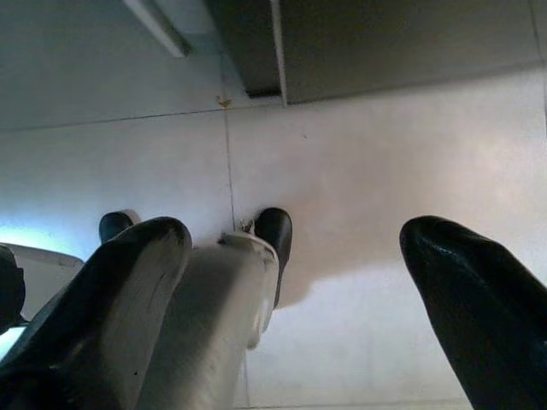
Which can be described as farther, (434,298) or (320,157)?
(320,157)

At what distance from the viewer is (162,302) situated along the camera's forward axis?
8.7cm

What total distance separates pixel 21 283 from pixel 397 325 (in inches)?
22.35

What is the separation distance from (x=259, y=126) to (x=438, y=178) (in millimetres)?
330

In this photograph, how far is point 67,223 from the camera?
0.689 meters

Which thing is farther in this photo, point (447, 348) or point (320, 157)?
point (320, 157)

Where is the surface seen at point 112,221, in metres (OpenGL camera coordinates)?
(-0.284, -0.038, -0.621)

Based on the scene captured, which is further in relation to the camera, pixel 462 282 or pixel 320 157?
pixel 320 157

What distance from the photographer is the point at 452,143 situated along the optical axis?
59.9cm

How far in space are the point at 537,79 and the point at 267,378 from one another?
2.367ft

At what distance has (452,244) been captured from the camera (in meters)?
0.079

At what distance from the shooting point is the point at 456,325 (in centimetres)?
7.7

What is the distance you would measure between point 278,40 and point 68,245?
579 mm

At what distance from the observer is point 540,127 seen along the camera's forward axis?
0.589 meters

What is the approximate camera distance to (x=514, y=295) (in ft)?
0.205

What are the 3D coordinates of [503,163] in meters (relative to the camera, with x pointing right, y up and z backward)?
(0.404, 0.063, -0.594)

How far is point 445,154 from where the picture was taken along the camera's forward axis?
0.599m

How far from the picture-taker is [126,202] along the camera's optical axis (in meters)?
0.663

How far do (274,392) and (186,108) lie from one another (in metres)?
0.565

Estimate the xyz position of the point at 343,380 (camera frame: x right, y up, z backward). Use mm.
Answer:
(133, -332, -634)

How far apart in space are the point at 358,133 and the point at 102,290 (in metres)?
0.595
